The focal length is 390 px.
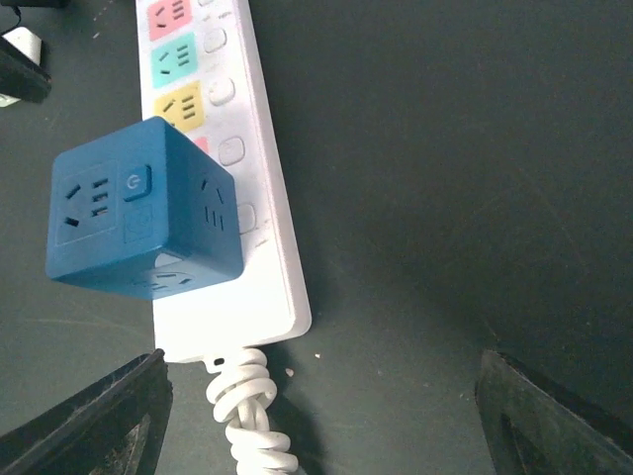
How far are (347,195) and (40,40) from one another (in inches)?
13.49

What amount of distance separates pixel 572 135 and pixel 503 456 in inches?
6.60

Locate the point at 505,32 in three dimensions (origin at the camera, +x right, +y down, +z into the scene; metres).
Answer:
(0.108, -0.115, 0.213)

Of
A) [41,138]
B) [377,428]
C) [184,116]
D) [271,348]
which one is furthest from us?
[41,138]

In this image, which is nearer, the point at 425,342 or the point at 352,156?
the point at 425,342

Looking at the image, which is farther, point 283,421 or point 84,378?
point 84,378

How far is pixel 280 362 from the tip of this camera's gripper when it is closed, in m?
0.11

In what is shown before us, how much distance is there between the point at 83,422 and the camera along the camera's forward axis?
0.06 metres

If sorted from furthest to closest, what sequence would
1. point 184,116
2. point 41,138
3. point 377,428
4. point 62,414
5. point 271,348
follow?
1. point 41,138
2. point 184,116
3. point 271,348
4. point 377,428
5. point 62,414

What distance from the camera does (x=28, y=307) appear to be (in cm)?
27.4

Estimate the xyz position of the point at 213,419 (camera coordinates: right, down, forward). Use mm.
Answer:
(-53, 97, 207)

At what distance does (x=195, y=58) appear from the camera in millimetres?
245

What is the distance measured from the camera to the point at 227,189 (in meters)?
0.19

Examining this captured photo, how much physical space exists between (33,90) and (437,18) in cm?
21.3

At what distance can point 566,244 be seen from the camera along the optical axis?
0.17 metres

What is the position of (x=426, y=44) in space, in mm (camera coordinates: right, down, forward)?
(68, -115, 227)

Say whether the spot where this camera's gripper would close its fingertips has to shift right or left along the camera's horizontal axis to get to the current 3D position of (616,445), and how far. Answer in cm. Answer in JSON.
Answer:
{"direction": "right", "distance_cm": 3.9}

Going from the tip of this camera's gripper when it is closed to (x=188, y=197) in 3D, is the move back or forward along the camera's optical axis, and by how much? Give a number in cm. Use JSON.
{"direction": "forward", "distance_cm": 6.2}

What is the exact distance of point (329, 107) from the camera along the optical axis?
0.777 ft

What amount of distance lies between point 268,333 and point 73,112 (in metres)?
0.27

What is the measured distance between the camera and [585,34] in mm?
198

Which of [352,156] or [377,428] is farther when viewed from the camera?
[352,156]

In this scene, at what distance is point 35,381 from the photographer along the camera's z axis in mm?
254

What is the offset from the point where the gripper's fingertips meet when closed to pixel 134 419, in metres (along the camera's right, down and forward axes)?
(-0.039, 0.004, -0.017)

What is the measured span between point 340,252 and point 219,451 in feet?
0.40

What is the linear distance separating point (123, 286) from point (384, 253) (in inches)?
4.96

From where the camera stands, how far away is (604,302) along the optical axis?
165mm
